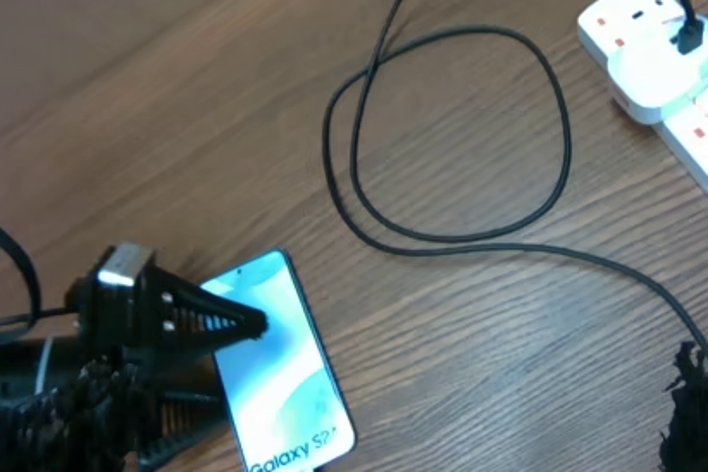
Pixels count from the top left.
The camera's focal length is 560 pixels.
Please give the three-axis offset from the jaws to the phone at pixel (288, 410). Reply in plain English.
It needs 86mm to the left, 229mm down and 220mm forward.

